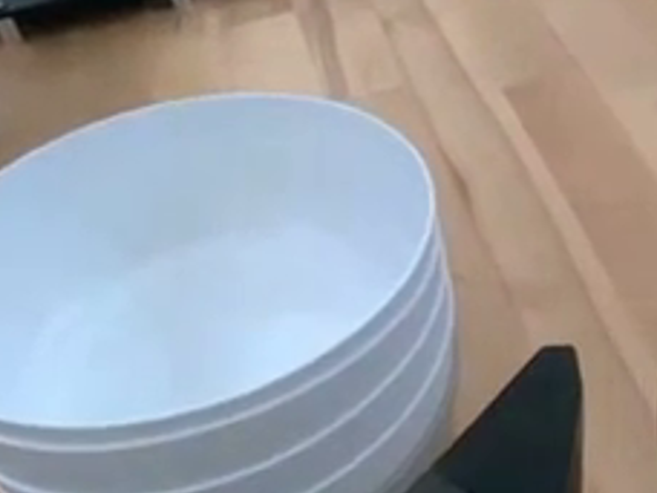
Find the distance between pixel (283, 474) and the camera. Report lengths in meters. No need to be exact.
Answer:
0.26 m, roughly.
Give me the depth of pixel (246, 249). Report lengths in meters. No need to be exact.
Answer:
It's roughly 0.37 m from the lens.
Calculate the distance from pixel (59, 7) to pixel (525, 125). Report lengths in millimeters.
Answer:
That's roughly 318 mm.
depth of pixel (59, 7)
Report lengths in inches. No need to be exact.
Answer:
Around 25 in.
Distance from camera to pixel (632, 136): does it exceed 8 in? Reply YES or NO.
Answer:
YES
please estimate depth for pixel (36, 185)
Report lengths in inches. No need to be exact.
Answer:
The depth is 14 in.
